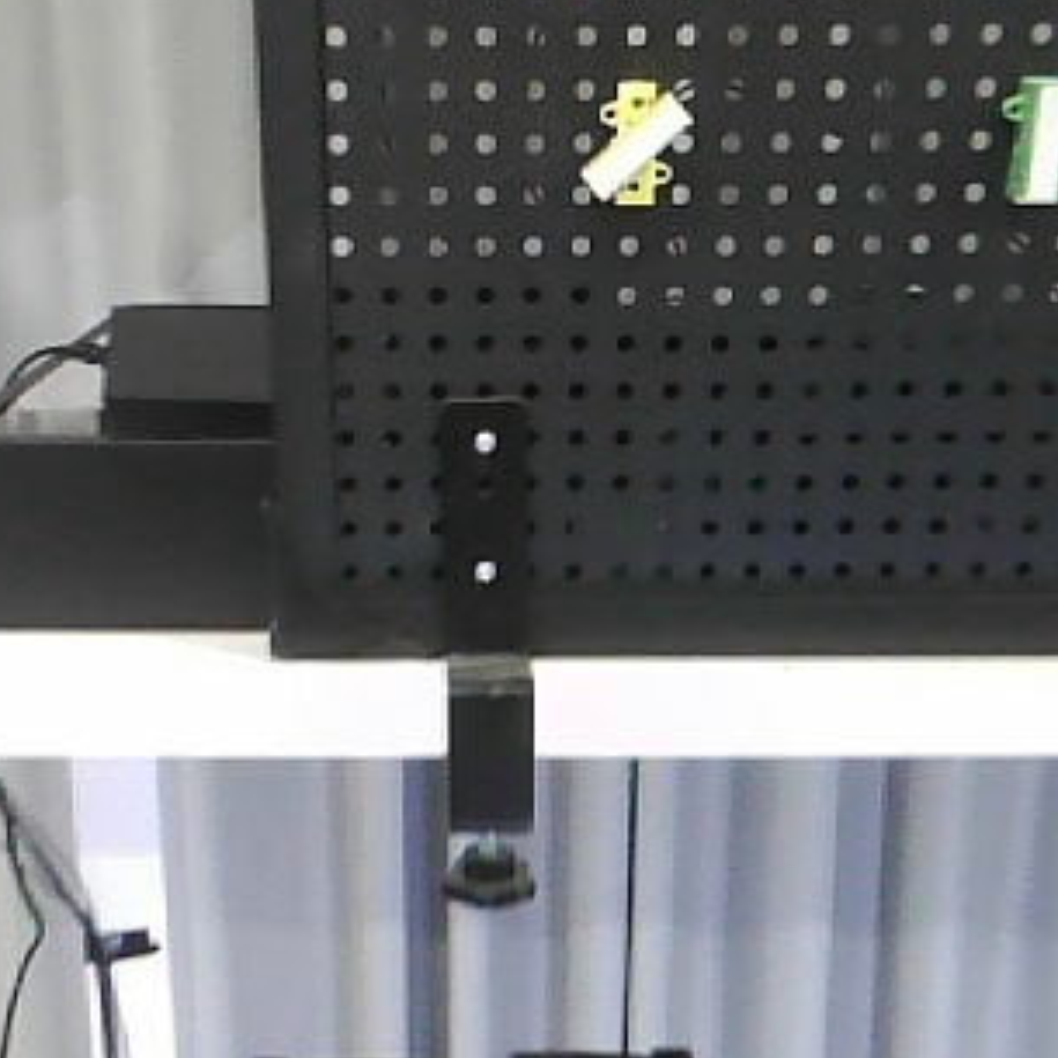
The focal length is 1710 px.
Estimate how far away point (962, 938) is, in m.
1.393
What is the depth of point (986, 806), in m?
1.362
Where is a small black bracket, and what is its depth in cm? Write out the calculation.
Pixel: (480, 431)
Edges: (483, 400), (490, 906)
Span in the image = √((490 − 483)² + (906 − 400)²) = 506 px
True span ≈ 18.1 cm
Depth = focal length × true span ÷ span in the image = 1710 × 18.1 ÷ 506 = 61.2 cm
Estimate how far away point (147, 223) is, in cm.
125.9
